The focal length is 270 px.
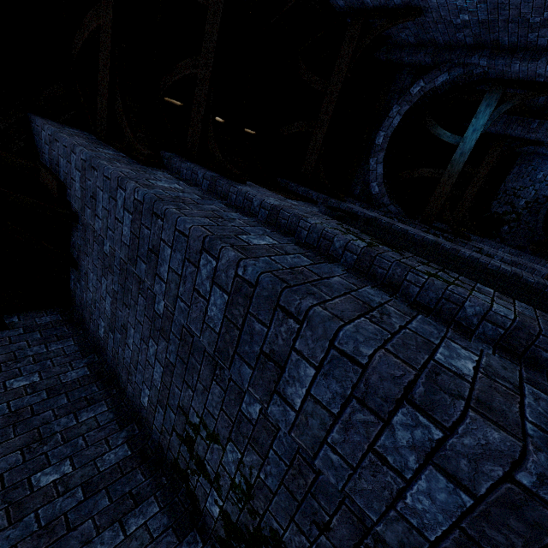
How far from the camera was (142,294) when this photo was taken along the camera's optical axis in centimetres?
331

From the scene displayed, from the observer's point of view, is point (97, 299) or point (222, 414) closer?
point (222, 414)

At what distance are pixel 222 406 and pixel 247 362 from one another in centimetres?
103

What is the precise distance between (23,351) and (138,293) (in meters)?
2.70

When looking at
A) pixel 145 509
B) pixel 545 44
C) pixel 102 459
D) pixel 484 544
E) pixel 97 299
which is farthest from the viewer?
pixel 545 44

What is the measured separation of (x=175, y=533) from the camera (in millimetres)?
2982

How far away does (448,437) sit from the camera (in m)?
1.05

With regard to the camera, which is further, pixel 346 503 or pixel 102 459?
pixel 102 459

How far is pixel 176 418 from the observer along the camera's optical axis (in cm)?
311

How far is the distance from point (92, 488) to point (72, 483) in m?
0.23

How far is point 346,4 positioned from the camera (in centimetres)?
686

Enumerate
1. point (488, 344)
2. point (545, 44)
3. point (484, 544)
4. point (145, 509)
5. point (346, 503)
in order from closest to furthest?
1. point (484, 544)
2. point (346, 503)
3. point (488, 344)
4. point (145, 509)
5. point (545, 44)

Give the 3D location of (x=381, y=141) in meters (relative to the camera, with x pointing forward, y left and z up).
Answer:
(9.40, -3.69, 4.54)

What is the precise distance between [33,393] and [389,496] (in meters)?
4.72

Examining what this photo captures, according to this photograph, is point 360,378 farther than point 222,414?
No

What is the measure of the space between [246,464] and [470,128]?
10.8 meters

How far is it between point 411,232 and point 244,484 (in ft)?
19.3

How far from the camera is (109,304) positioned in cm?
409

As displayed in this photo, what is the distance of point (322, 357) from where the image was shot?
139 cm

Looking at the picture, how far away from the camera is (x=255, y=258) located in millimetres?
1800

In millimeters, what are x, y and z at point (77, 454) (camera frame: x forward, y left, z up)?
(3357, 2408, -2209)

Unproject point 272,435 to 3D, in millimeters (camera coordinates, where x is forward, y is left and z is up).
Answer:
(2113, 10, -1245)

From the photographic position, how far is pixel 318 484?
188 centimetres
